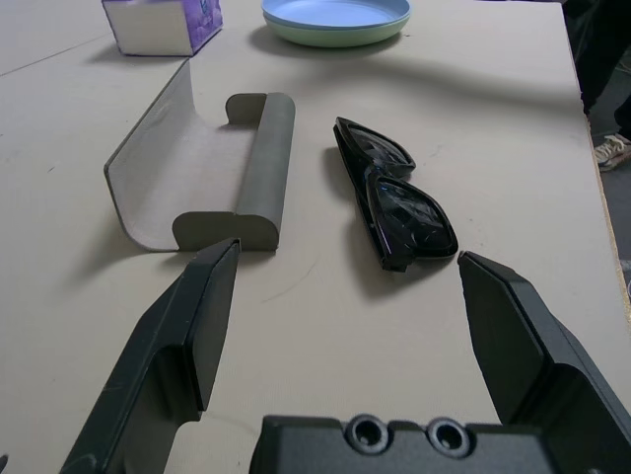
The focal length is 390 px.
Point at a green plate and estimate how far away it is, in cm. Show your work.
Location: (295, 35)
Edge pixels: (275, 33), (399, 31)
Span in pixels = √((399 − 275)² + (33 − 31)²) = 124 px
Physical span ≈ 15.2 cm
Depth = focal length × physical span ÷ span in pixels = 390 × 15.2 ÷ 124 = 47.8 cm
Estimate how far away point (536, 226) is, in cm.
23.2
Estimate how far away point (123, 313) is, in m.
0.197
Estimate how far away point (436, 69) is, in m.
0.408
